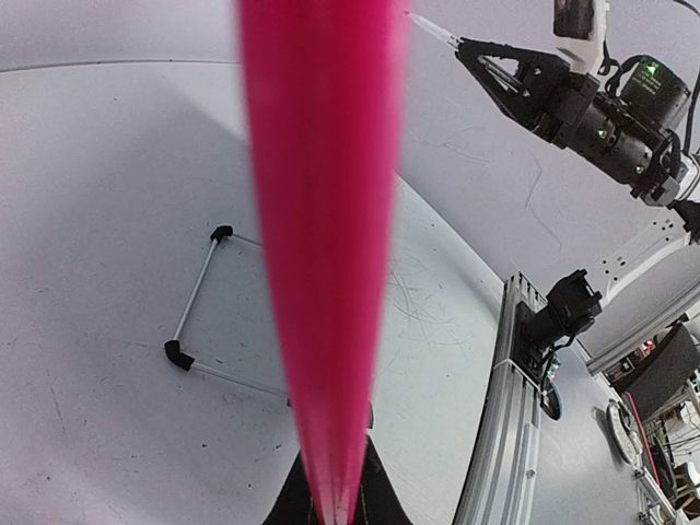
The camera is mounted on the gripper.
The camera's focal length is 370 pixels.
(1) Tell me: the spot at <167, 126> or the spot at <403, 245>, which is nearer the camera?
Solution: spot at <167, 126>
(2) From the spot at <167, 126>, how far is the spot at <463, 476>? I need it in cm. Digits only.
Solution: 52.7
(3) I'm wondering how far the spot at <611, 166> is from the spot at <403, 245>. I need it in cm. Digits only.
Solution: 33.5
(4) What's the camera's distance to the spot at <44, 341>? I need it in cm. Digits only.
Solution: 19.0
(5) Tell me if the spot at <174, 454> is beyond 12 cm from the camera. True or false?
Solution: True
